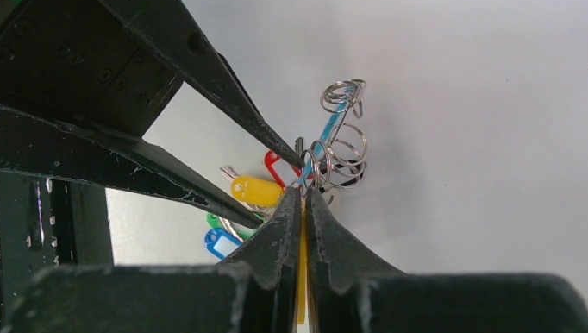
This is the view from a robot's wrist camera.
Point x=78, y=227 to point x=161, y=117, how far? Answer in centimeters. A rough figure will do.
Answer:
12 centimeters
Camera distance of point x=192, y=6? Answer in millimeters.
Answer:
358 millimeters
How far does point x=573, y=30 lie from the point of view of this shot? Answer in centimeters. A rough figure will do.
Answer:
41 centimeters
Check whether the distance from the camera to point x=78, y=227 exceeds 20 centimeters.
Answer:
yes
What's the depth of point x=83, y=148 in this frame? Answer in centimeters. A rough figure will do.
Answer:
13 centimeters
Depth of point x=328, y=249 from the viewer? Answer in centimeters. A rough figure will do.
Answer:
9 centimeters
